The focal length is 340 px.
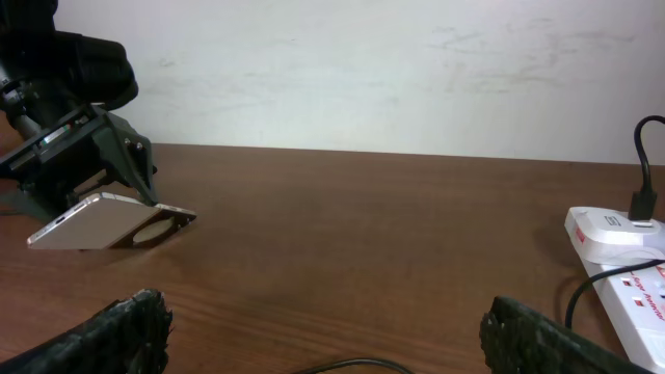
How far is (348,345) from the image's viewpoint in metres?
0.28

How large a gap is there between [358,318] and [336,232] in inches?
5.34

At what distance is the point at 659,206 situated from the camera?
1.397ft

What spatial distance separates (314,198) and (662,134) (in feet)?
1.73

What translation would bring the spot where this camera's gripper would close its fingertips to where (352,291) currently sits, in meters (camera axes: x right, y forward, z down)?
(0.023, 0.239, 0.070)

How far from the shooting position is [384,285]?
33.8 centimetres

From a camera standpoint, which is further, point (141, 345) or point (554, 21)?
point (554, 21)

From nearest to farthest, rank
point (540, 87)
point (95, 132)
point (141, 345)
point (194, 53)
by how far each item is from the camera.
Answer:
point (141, 345), point (95, 132), point (540, 87), point (194, 53)

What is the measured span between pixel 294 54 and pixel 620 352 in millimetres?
568

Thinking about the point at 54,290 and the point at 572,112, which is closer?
the point at 54,290

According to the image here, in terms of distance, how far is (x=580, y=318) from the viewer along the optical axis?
287 millimetres

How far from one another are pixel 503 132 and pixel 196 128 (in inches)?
23.61

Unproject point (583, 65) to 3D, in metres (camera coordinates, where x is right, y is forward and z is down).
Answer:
(0.369, 0.485, -0.174)

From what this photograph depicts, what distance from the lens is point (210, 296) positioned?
34.0 cm

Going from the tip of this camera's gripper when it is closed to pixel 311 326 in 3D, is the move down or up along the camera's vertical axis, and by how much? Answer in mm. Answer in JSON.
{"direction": "down", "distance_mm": 91}

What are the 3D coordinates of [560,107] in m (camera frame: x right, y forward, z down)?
(0.358, 0.518, -0.122)

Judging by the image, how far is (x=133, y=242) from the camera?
42.8 cm

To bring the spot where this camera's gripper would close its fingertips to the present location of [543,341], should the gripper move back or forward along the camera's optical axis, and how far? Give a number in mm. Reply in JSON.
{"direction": "back", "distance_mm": 24}

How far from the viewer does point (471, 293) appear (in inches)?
12.64

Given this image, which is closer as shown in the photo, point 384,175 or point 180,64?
point 384,175

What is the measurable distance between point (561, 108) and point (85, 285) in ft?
2.25

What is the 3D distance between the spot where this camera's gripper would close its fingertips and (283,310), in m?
0.24

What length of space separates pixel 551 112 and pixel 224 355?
1.843 feet

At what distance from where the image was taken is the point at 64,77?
12.97 inches

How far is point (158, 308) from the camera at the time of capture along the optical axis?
0.298 feet

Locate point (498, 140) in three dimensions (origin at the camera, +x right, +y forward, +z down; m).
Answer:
(0.285, 0.567, -0.076)

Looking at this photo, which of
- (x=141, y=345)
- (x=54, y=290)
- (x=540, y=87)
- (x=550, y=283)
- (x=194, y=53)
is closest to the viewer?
(x=141, y=345)
